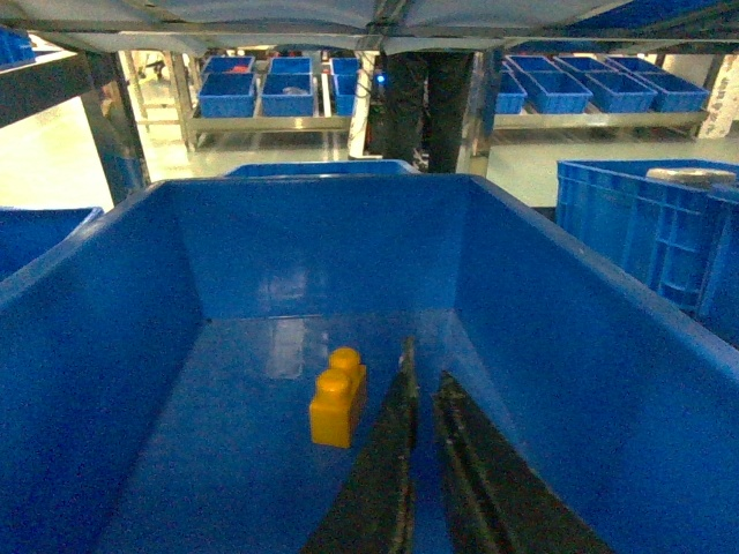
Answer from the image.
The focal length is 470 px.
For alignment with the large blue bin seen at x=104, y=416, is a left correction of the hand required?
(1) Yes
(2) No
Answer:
1
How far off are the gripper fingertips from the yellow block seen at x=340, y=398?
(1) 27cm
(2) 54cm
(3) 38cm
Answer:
1
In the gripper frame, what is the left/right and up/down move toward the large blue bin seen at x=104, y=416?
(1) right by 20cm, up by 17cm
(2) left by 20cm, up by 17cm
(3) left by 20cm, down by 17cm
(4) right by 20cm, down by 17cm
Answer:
3
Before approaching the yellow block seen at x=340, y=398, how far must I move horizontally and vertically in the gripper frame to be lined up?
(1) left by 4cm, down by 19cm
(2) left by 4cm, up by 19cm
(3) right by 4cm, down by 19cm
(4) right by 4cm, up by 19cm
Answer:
1
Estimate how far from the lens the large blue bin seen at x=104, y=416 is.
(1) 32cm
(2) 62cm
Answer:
1
